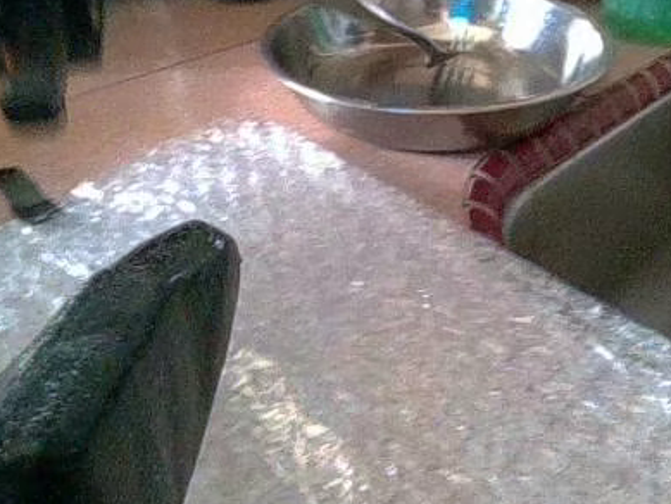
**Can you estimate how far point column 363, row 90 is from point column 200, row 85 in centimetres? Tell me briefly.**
About 8.5 cm apart.

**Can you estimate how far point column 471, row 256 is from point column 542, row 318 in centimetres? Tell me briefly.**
About 3.2 cm apart.

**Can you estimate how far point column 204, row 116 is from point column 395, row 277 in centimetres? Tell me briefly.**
About 16.7 cm apart.

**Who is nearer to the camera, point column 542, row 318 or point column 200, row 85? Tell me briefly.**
Going with point column 542, row 318.

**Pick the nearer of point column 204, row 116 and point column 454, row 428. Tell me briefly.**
That would be point column 454, row 428.

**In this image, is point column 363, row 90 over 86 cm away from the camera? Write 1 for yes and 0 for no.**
0

